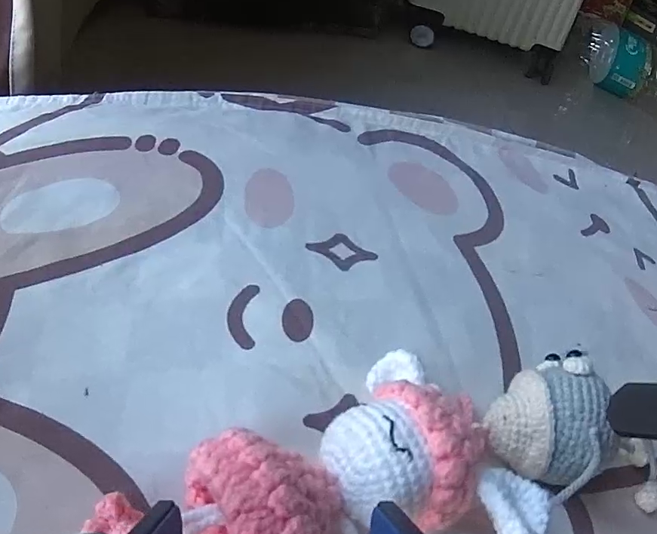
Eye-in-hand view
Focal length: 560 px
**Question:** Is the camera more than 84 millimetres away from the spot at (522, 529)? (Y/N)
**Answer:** Y

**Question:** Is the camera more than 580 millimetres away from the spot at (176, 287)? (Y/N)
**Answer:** N

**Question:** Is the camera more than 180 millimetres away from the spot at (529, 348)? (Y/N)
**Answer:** Y

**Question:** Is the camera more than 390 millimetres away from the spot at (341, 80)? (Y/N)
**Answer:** Y

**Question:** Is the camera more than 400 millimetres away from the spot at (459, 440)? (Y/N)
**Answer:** N

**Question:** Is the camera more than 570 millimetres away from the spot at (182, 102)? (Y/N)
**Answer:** N

